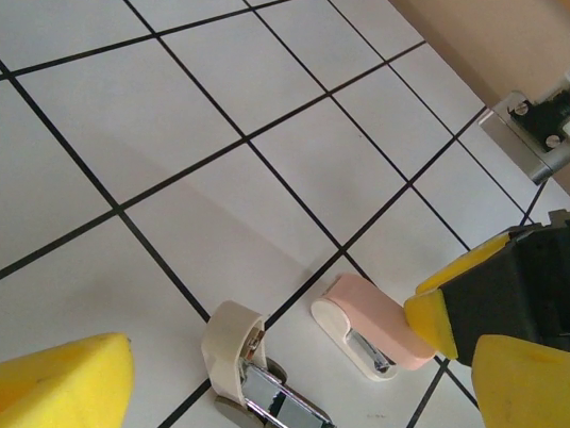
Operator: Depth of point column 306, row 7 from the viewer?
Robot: 0.393 m
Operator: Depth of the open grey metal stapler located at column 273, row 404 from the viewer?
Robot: 0.199 m
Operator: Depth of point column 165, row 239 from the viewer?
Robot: 0.234 m
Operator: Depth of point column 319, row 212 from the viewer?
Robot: 0.288 m
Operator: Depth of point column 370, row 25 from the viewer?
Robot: 0.429 m
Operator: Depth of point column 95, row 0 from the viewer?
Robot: 0.287 m
